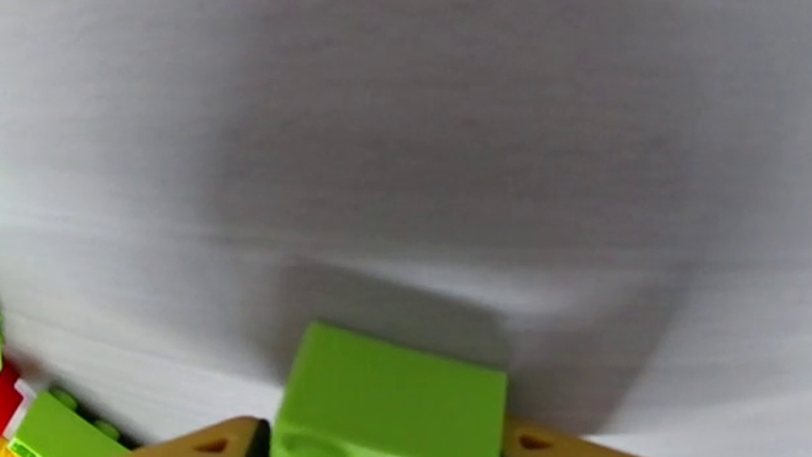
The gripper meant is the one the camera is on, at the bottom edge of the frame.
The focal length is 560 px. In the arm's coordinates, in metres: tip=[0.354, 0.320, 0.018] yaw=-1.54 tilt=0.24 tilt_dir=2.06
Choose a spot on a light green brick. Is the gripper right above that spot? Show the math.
Light green brick: pixel (394, 407)
Where the gripper would land: (394, 443)
Offset right in the picture ≈ 0.001 m
Offset up in the picture ≈ 0.022 m
Picture right, in the arm's axes = (cos(yaw), sin(yaw)) = (cos(-1.54), sin(-1.54)) = (0.031, -1.000)
Picture up, in the arm's axes = (-sin(yaw), cos(yaw)) = (1.000, 0.031)
Move = offset right · picture right + offset up · picture up = 0.001 · (0.031, -1.000) + 0.022 · (1.000, 0.031) = (0.022, 0.000) m
New position = tip + move = (0.354, 0.320) + (0.022, 0.000) = (0.376, 0.320) m
Distance to move = √(0.022² + 0.000²) = 0.022 m
Lined up (within 0.02 m)? 0.022 ≥ 0.02, so no
